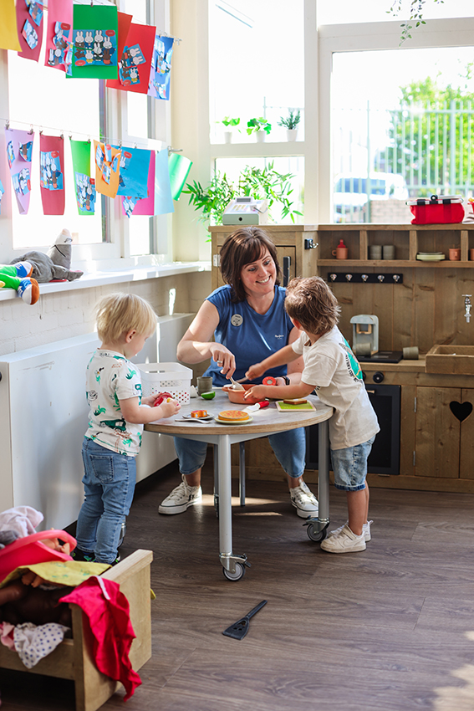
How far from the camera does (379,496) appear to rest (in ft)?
11.7

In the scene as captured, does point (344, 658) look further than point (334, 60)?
No

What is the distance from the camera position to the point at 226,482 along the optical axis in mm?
2555

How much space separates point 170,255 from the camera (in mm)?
4375

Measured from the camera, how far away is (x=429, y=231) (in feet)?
12.9

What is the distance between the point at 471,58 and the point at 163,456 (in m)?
2.66

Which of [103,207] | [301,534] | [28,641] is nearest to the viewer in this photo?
[28,641]

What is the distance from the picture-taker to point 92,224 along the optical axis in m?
3.57

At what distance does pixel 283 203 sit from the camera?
4.19m

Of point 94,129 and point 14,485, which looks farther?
point 94,129

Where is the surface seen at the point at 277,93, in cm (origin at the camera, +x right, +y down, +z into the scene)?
(23, -149, 420)

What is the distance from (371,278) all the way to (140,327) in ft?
6.10

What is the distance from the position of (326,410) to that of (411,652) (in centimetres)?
88

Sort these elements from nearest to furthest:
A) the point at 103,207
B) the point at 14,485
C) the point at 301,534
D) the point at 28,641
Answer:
1. the point at 28,641
2. the point at 14,485
3. the point at 301,534
4. the point at 103,207

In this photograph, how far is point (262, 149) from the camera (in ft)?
13.9

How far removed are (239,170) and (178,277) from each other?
0.73 m

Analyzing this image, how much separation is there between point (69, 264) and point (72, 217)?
1.56 ft

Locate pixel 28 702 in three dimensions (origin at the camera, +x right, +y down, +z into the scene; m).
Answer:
(-0.56, 0.92, 1.97)

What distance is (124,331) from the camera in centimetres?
254

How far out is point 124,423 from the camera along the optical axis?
2.57m

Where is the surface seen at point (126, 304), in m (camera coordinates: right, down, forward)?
(-0.38, -0.17, 2.52)

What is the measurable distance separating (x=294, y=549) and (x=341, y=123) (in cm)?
243

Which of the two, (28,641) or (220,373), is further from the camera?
(220,373)
